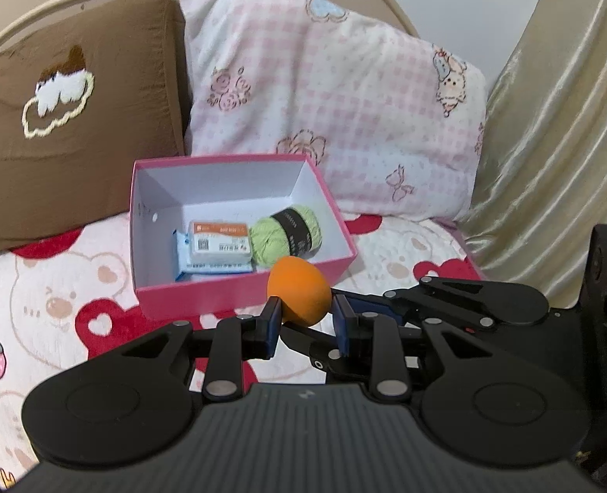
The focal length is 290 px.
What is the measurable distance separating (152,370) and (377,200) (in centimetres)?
55.3

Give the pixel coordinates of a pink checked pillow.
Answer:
[341,113]

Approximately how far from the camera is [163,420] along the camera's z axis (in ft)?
0.164

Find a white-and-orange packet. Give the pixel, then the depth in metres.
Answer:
(219, 237), 0.398 metres

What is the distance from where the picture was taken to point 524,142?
0.665 meters

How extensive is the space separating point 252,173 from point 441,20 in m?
0.605

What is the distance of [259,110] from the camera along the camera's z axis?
1.396ft

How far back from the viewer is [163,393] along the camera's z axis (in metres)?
0.059

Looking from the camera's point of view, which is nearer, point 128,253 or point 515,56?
point 128,253

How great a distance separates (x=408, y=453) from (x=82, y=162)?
48.0 centimetres

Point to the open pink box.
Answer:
[239,298]

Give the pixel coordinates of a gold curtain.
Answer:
[551, 152]

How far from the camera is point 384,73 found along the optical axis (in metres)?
0.430

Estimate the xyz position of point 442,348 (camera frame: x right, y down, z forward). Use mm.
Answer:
(43, 32, 79)

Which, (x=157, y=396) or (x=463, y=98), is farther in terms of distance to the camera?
(x=463, y=98)

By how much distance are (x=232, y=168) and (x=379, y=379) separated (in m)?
0.431

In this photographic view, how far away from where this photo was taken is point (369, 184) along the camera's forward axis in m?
0.544

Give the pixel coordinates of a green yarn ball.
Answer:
(281, 237)

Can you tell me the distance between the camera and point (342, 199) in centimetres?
56.6

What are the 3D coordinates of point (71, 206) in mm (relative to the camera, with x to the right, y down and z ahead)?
(-368, -59, 350)

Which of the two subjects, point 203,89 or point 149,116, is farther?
point 203,89

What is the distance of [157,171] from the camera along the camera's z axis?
1.269 ft

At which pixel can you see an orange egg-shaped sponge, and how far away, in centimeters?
(299, 291), 15.5 centimeters
